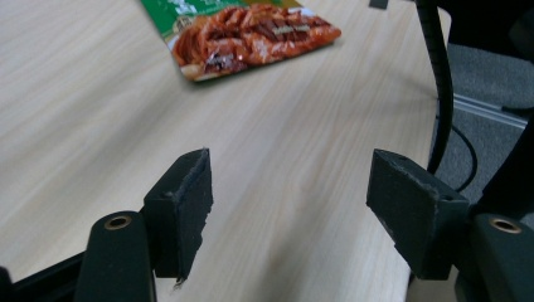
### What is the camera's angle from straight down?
36°

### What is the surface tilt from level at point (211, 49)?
7°

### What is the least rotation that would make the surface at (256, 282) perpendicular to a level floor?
90°

